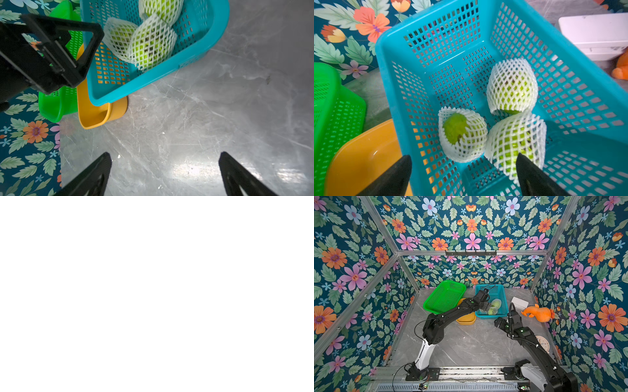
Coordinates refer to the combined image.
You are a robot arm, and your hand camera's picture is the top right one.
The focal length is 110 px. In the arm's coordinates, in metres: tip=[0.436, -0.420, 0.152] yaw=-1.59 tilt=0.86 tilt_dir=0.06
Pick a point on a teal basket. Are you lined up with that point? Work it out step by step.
Teal basket: pixel (393, 71)
Spot straight below the gripper: (470, 155)
Error right in the picture: about -0.125 m
Error up in the picture: about 0.123 m
Picture right, in the arm's axes = (cos(yaw), sin(yaw)) = (cos(-1.59), sin(-1.59)) = (-0.019, -1.000)
Picture up, in the arm's axes = (-sin(yaw), cos(yaw)) = (1.000, -0.019)
Move = error right * picture right + error up * picture up = -0.125 * (-0.019, -1.000) + 0.123 * (1.000, -0.019) = (0.125, 0.123) m
Target = tip + move = (0.436, -0.420) + (0.125, 0.123) = (0.561, -0.297) m
Length of the move = sqrt(0.125^2 + 0.123^2) = 0.175 m
Lined up (within 0.02 m)? 0.175 >= 0.02, so no
